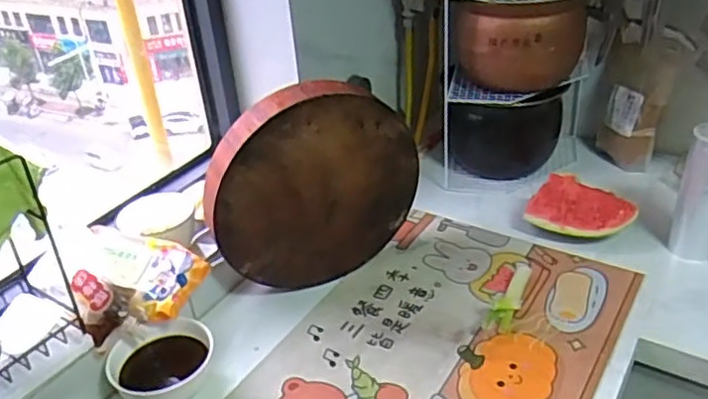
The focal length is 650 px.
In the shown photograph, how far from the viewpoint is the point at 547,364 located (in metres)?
0.838

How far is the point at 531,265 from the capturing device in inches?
39.45

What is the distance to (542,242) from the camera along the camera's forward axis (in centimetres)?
104.8

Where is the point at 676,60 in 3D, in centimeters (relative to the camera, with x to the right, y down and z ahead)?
(56.3, -24.3, 113.0)

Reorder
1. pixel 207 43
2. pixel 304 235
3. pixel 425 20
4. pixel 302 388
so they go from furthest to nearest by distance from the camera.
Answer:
pixel 425 20, pixel 207 43, pixel 304 235, pixel 302 388

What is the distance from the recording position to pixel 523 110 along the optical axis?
3.645ft

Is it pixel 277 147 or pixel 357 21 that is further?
pixel 357 21

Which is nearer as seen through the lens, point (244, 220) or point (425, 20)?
point (244, 220)

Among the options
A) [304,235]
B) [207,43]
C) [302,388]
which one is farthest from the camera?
[207,43]

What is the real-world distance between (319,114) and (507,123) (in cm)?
41.9

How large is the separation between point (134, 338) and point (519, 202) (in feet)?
2.251

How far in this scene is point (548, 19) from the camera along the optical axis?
1007mm

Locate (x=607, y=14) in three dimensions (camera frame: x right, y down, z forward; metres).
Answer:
(0.463, -0.338, 1.183)

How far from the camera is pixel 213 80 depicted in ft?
3.579

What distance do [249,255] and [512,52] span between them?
527 millimetres

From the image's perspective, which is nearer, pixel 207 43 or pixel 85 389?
pixel 85 389

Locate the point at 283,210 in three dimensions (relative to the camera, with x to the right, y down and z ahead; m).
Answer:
(-0.099, 0.016, 0.901)

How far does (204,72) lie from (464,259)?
0.532 m

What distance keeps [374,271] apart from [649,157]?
58.3 centimetres

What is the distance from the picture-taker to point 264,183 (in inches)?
33.97

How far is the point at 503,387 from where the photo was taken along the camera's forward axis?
811 millimetres

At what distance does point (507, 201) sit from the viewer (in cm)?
116.9

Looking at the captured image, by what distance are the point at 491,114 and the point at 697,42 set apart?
0.363 m
